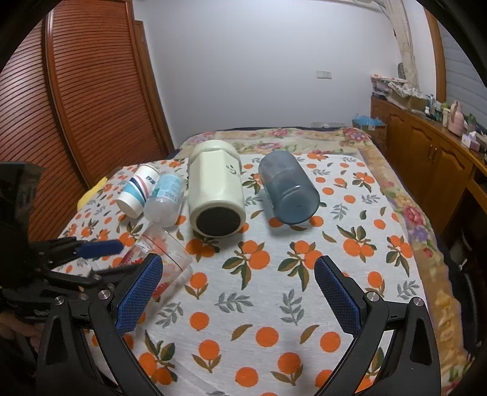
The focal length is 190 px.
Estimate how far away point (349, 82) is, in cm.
149.7
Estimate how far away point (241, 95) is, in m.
1.881
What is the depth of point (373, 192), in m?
0.264
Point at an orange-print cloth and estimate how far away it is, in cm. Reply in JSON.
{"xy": [251, 323], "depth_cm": 15.4}
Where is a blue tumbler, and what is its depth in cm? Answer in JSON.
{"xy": [293, 196], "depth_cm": 21.5}
